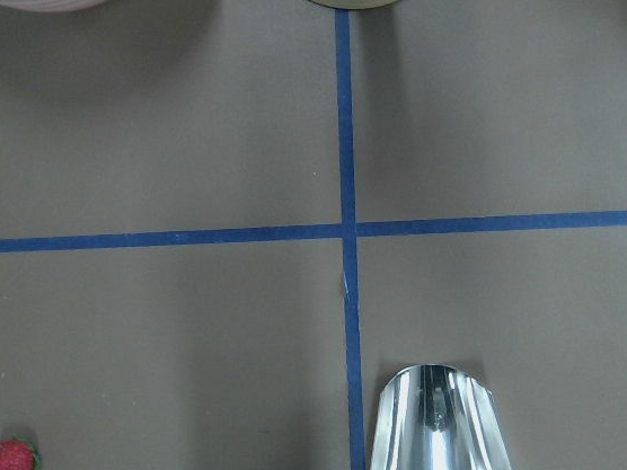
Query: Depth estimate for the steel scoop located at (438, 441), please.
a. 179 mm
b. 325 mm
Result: b.
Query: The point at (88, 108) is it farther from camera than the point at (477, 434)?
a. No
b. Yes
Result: b.
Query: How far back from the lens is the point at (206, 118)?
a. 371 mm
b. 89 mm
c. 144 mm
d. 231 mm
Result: a.
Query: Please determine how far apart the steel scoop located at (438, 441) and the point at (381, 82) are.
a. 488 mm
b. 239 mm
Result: b.
